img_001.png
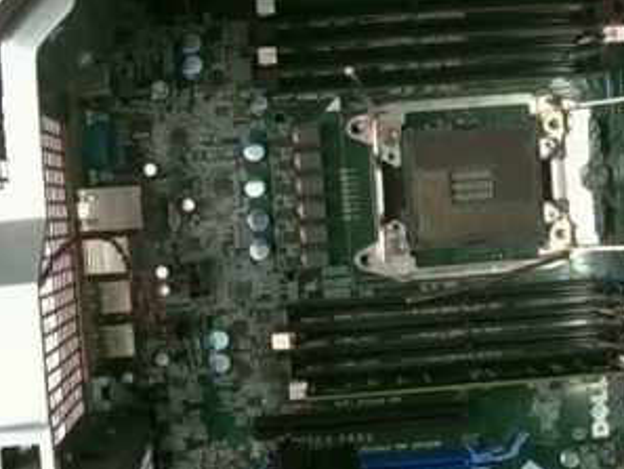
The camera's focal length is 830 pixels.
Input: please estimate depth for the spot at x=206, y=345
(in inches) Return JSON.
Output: {"estimate_in": 13.9}
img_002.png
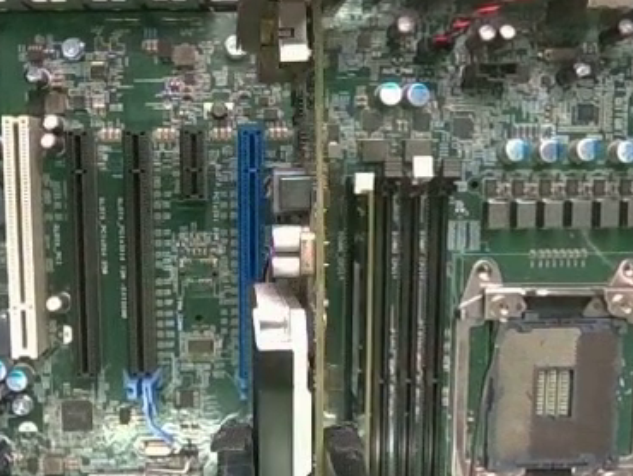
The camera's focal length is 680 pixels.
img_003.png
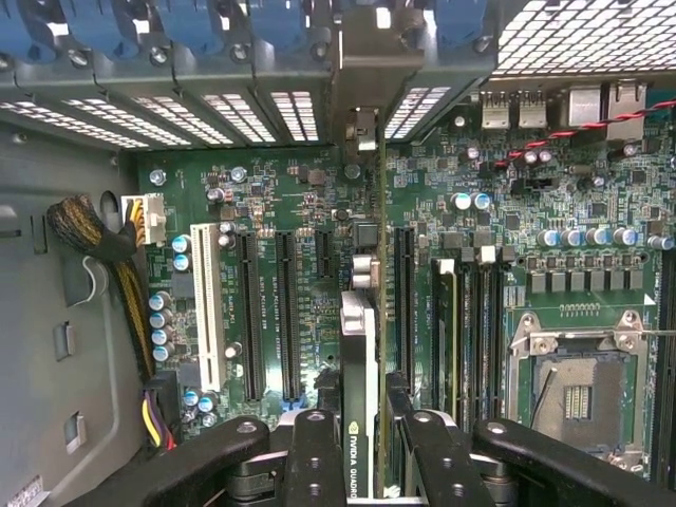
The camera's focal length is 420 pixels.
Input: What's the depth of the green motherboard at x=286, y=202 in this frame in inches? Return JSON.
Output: {"estimate_in": 8.5}
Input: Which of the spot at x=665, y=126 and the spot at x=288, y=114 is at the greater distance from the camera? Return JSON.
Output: {"estimate": "spot at x=665, y=126"}
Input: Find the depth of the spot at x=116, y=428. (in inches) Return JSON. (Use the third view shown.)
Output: {"estimate_in": 7.8}
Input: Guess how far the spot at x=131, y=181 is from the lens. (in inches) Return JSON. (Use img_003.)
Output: {"estimate_in": 8.6}
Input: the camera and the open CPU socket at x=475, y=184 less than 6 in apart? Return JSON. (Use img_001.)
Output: {"estimate": false}
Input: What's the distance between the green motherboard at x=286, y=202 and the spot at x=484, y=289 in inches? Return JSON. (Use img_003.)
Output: {"estimate_in": 4.5}
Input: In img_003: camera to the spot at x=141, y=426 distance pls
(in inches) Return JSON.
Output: {"estimate_in": 8.7}
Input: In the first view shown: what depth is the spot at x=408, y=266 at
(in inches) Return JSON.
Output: {"estimate_in": 14.0}
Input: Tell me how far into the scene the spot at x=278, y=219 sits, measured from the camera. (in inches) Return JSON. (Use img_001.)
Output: {"estimate_in": 13.9}
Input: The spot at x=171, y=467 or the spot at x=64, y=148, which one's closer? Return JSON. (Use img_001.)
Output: {"estimate": "spot at x=64, y=148"}
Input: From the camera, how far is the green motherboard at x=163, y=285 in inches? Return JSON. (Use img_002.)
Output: {"estimate_in": 9.8}
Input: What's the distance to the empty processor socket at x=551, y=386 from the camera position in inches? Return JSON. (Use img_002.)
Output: {"estimate_in": 10.6}
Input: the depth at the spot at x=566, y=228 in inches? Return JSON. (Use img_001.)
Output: {"estimate_in": 14.0}
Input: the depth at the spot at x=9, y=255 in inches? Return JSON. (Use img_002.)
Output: {"estimate_in": 8.9}
